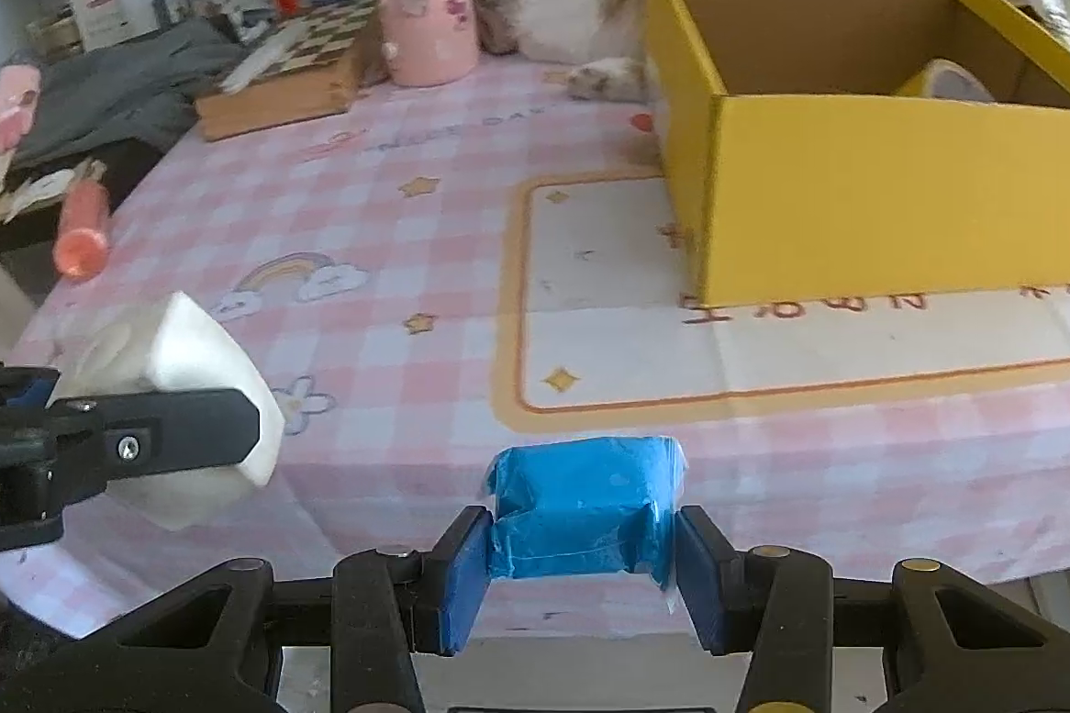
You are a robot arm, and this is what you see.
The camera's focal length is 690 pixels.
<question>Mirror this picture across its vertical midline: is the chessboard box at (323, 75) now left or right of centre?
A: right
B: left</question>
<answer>A</answer>
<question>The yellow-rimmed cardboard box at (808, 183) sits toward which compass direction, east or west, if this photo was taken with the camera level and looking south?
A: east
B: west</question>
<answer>B</answer>
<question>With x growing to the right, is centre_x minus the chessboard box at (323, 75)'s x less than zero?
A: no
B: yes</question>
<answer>A</answer>
